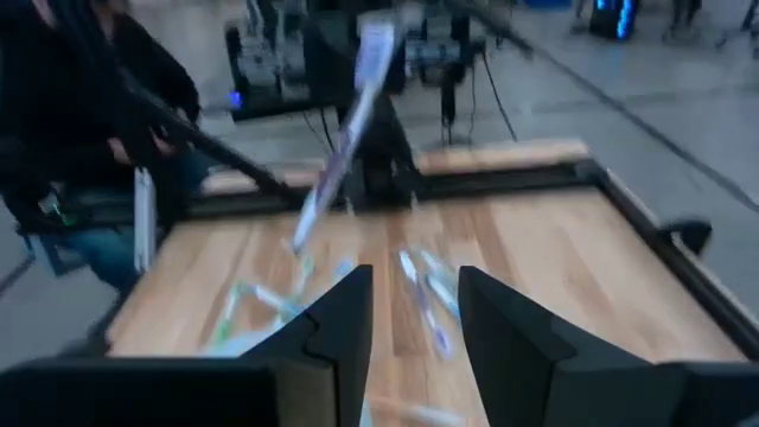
Quick one: fingertip distance to the toothbrush at pixel <409, 271>? I need it in cm.
Answer: 43 cm
